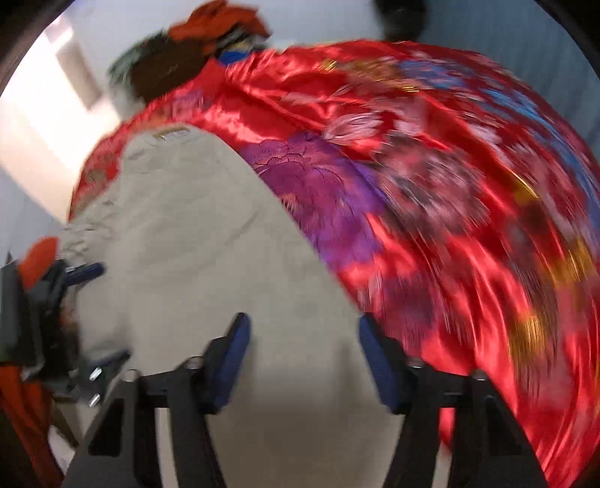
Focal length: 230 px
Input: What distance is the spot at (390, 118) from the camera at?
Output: Approx. 31.0 cm.
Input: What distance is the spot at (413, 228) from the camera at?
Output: Approx. 23.0 cm.
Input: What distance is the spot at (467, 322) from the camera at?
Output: Approx. 17.9 cm.
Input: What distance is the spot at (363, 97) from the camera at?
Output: Approx. 33.6 cm.
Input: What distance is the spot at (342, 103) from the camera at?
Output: Approx. 34.0 cm.
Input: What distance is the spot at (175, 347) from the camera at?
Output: Approx. 16.1 cm.
